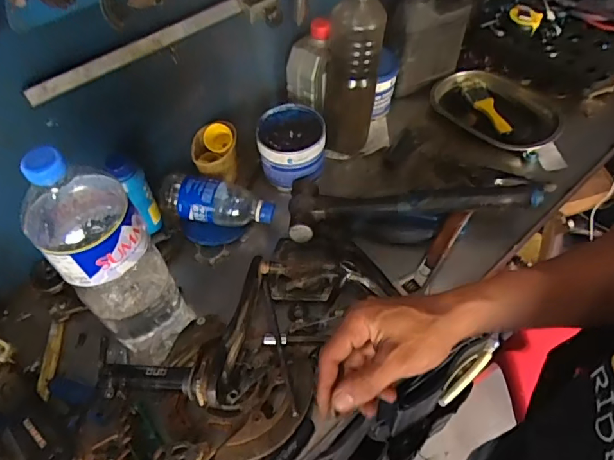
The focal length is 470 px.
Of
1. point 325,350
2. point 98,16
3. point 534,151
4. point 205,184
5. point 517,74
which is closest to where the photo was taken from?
point 325,350

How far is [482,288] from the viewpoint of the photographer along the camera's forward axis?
0.39 m

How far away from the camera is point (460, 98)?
83.0 centimetres

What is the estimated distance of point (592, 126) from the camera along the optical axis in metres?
0.76

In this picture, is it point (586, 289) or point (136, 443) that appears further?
point (136, 443)

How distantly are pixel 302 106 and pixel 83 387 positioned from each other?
1.573ft

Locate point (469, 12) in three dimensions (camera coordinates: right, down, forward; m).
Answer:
(0.263, -0.352, 0.756)

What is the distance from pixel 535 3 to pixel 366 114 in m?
0.47

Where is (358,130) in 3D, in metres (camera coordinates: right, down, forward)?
(0.082, -0.160, 0.751)

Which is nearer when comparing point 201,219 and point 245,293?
point 245,293

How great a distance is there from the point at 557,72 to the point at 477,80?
12.8cm

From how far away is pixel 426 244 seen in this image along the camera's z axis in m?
0.64

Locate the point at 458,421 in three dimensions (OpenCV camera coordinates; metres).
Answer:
(0.405, 0.511, 1.244)

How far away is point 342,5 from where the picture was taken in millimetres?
618

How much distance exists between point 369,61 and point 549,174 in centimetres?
33.6

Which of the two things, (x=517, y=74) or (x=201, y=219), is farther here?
(x=517, y=74)

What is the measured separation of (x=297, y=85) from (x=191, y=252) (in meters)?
0.30

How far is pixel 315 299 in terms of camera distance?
1.950 feet

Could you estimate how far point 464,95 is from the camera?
835mm

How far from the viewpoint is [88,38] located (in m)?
0.49

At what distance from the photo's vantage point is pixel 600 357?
436 mm

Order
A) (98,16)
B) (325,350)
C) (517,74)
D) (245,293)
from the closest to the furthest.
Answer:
1. (325,350)
2. (98,16)
3. (245,293)
4. (517,74)

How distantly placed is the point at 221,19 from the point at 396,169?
0.34m
